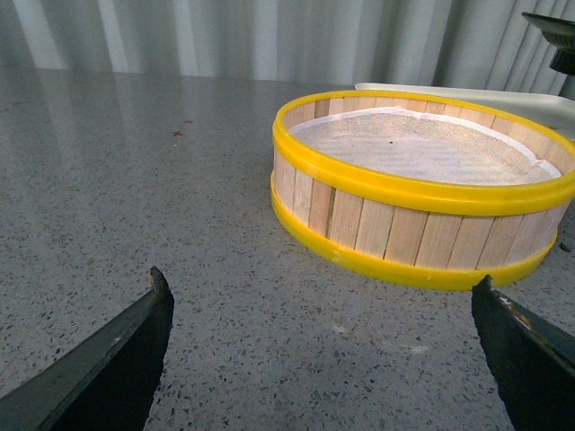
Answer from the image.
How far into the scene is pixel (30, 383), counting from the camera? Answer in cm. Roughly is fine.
6 centimeters.
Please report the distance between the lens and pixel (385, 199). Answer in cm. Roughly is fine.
19 centimeters.
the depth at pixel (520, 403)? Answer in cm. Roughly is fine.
8 centimeters.
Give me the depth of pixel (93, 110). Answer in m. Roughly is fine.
0.50 meters.
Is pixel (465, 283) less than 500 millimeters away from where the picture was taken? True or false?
True.
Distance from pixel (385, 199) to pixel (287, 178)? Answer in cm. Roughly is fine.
7 centimeters.
